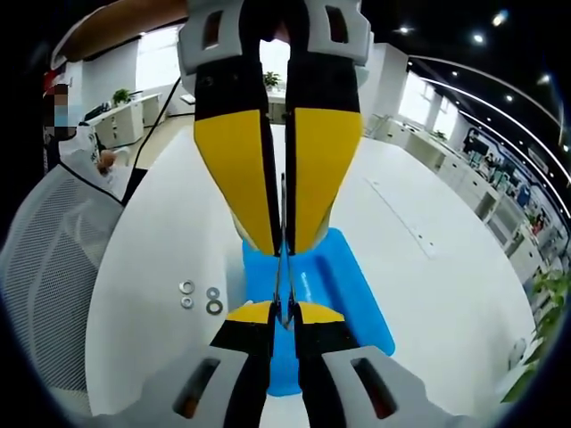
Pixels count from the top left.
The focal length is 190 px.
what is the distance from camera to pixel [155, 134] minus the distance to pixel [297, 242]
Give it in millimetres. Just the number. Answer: 2622
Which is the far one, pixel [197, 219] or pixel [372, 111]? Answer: pixel [372, 111]
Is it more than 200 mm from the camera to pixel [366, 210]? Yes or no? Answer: Yes.
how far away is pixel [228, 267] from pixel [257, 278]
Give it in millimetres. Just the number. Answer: 41
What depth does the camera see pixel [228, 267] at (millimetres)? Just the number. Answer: 227
